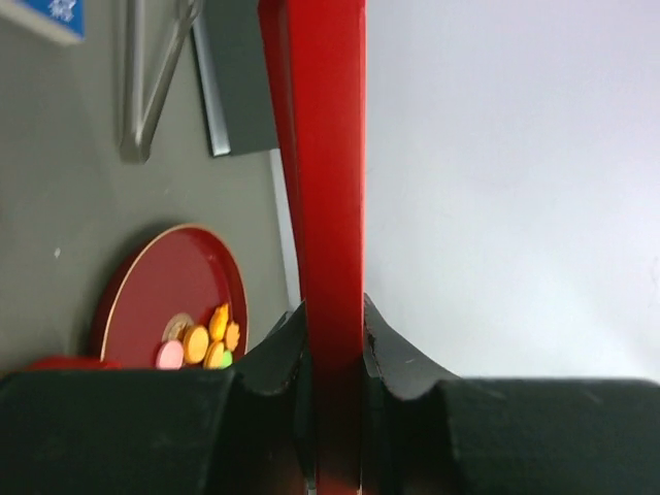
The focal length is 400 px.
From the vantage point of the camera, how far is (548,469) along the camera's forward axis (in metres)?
0.029

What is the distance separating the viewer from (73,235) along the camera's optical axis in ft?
1.225

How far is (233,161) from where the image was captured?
672mm

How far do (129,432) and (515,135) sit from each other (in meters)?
0.830

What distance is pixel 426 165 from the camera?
803 mm

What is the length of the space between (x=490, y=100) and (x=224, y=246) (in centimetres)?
54.7

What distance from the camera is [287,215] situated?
88.2cm

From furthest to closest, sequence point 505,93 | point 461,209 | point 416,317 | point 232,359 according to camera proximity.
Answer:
point 416,317
point 461,209
point 505,93
point 232,359

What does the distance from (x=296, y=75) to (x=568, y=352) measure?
3.140 ft

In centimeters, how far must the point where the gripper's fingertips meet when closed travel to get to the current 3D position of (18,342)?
31.6

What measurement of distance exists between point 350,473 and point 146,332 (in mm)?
425

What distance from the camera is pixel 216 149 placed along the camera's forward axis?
59.9cm

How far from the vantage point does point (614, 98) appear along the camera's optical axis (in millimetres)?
693

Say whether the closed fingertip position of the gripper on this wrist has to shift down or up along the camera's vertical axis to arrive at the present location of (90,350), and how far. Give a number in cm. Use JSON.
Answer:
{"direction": "down", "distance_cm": 7.9}

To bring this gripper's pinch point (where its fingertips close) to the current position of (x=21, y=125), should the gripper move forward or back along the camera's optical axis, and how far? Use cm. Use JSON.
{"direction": "forward", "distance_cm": 17.6}

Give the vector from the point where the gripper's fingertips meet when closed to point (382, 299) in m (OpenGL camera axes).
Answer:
(0.104, -0.097, -0.759)

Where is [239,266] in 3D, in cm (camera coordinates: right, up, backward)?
(-16.6, -3.2, -69.8)

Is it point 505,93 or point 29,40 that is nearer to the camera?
point 29,40

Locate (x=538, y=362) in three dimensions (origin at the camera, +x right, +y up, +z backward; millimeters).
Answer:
(440, -247, -864)

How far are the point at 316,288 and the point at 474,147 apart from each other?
766 millimetres

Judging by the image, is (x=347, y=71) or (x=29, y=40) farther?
(x=29, y=40)

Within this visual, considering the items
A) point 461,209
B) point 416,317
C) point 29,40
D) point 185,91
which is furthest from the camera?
point 416,317

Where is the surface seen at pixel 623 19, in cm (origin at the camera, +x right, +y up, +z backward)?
(47.4, 37.7, -65.7)

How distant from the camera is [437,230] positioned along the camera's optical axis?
2.735ft

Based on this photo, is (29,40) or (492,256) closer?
(29,40)

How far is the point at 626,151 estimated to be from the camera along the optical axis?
0.712 m

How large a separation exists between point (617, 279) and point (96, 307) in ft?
2.873
